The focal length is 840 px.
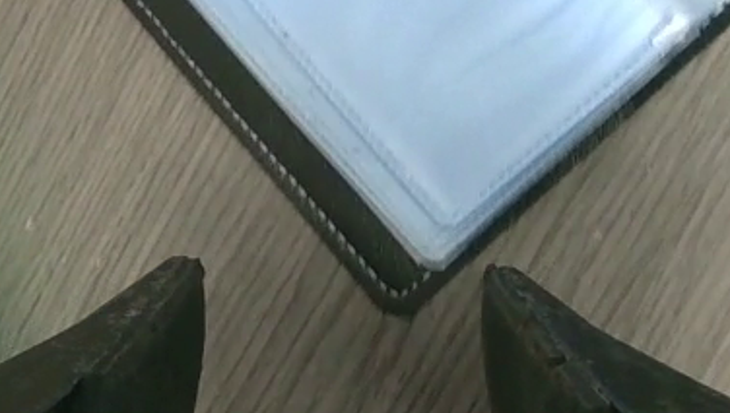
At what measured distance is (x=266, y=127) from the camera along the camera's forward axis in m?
0.16

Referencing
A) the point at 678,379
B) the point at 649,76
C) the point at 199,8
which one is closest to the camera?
the point at 678,379

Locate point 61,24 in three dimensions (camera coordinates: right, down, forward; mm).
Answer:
(-66, -40, 180)

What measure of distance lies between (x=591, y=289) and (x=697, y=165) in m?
0.03

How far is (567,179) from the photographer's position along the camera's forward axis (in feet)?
0.50

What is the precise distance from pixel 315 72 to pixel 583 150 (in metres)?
0.05

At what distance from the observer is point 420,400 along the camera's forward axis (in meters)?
0.16

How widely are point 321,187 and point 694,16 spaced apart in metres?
0.07

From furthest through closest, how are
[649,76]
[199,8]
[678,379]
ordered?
[199,8], [649,76], [678,379]

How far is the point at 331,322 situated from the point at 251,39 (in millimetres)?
57

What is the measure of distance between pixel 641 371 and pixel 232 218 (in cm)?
9.5

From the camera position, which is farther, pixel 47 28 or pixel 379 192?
pixel 47 28

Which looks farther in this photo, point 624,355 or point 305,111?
point 305,111

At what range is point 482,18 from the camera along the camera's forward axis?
146mm

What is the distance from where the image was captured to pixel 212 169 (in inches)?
6.69

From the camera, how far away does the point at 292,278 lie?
0.541ft

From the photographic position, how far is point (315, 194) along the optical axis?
0.16m

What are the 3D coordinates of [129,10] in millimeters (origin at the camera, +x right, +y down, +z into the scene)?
(-50, -41, 175)

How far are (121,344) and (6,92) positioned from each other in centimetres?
10.4

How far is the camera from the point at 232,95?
163 mm

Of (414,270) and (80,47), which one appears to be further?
(80,47)

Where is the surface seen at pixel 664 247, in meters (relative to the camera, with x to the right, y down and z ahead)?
(0.052, 0.007, 0.147)

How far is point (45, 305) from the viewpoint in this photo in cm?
18.0
